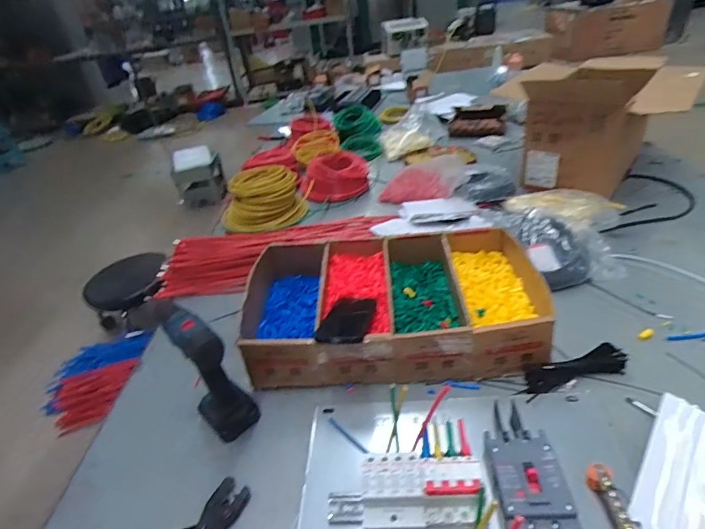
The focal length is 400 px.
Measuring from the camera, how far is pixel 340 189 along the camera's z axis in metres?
1.344

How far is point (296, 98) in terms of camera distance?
2.526 m

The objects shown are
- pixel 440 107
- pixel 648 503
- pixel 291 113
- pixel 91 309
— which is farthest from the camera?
pixel 291 113

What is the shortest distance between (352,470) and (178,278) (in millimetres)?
638

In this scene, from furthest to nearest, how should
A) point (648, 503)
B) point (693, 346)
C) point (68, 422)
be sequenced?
point (68, 422) > point (693, 346) > point (648, 503)

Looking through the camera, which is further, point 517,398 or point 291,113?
point 291,113

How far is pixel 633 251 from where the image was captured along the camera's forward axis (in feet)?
2.959

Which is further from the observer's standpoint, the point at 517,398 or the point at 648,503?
the point at 517,398

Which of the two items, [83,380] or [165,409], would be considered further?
[83,380]

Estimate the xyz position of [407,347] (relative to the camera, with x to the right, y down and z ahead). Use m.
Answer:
(0.088, 0.133, 0.639)

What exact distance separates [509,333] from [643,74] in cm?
111.5

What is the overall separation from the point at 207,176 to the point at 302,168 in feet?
4.091

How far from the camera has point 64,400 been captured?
115.2 centimetres

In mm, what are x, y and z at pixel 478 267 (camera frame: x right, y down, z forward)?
(263, 6, 834)

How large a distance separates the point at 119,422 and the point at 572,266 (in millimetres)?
902

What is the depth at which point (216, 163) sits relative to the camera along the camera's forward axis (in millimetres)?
2486

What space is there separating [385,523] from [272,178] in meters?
0.975

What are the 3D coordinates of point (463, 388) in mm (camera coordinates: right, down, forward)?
(185, 206, 667)

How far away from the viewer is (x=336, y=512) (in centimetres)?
51.6

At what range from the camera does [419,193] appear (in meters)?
1.246

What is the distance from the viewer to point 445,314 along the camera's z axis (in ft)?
2.450

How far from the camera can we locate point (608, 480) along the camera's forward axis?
18.70 inches

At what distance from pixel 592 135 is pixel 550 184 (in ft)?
0.585
